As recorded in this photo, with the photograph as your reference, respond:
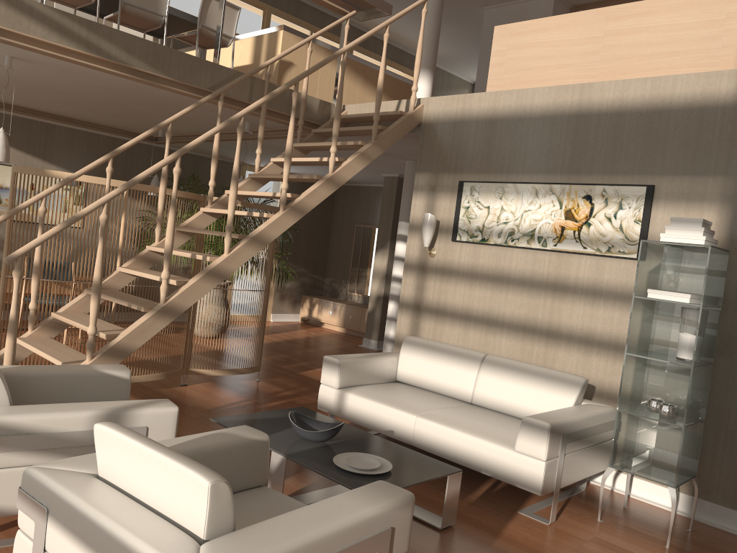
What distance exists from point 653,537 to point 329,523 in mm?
2445

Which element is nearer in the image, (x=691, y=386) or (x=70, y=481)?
(x=70, y=481)

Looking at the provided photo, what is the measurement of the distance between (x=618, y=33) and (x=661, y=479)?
3.03 metres

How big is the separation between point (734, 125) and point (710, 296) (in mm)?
1150

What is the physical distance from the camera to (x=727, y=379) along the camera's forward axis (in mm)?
3769

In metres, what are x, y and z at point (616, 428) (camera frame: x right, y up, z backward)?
(1.39, -0.85, -3.58)

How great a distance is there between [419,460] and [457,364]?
1276mm

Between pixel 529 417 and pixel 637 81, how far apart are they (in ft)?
7.81

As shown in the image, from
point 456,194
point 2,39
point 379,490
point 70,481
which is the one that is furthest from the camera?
point 456,194

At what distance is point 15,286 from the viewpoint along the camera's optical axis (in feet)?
10.9

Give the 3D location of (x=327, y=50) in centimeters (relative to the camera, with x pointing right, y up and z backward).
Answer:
(-47, 258, -731)

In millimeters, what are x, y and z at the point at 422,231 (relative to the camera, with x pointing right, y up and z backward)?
(453, 380, -5394)

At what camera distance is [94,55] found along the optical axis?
176 inches

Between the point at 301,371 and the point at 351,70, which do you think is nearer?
the point at 301,371

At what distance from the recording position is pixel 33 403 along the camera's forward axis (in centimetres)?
308

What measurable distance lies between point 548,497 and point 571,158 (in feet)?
7.52

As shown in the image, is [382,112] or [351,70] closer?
[382,112]

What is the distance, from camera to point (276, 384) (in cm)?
595

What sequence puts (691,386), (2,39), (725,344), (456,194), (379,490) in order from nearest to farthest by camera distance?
(379,490) → (691,386) → (725,344) → (2,39) → (456,194)

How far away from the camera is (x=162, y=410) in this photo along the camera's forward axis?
276 cm

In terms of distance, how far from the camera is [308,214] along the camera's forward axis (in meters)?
10.6

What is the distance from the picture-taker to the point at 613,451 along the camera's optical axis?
359cm

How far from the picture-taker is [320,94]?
24.0ft
